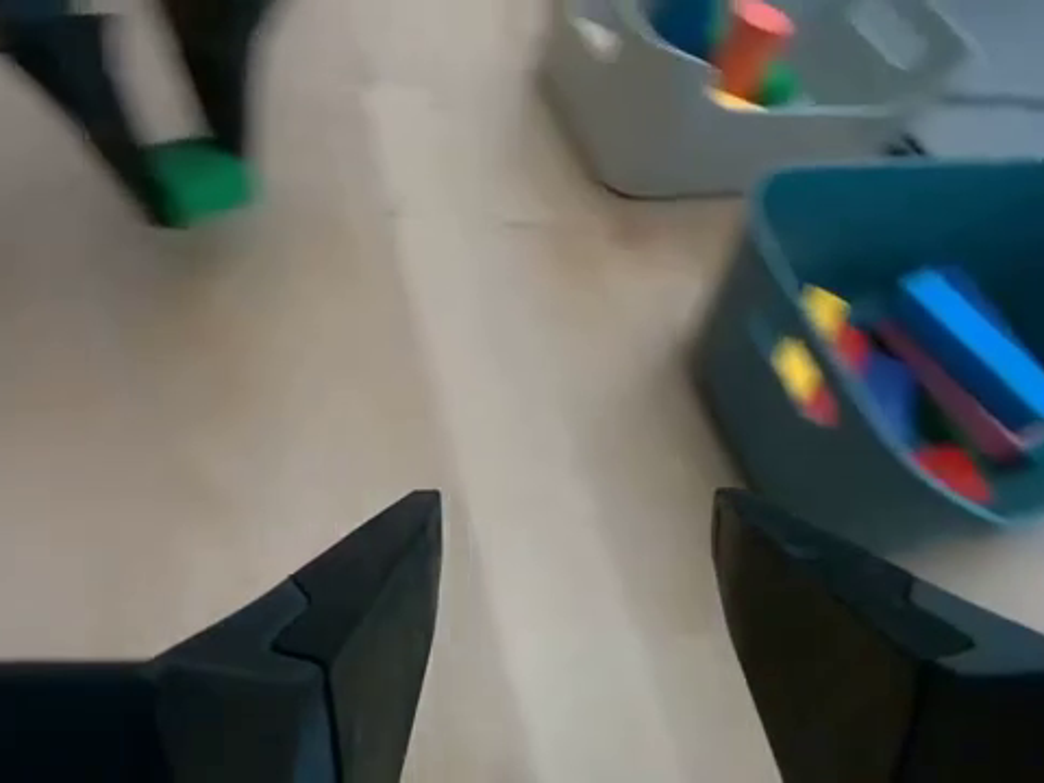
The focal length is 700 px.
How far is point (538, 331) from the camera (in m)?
0.292
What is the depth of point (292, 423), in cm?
24.4
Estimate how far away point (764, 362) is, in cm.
24.4
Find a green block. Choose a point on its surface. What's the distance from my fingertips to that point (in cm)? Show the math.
Where the fingertips would meet: pixel (573, 515), depth ≈ 10.9 cm
Green block: pixel (205, 177), depth ≈ 25.1 cm
Forward = object depth − fingertip depth = 25.1 − 10.9 = 14.2 cm
Right of the fingertips ≈ -11.8 cm
Down from the fingertips ≈ -9.7 cm
Straight-line distance = √(forward² + right² + down²) = √(14.2² + (-11.8)² + (-9.7)²) = 20.9 cm
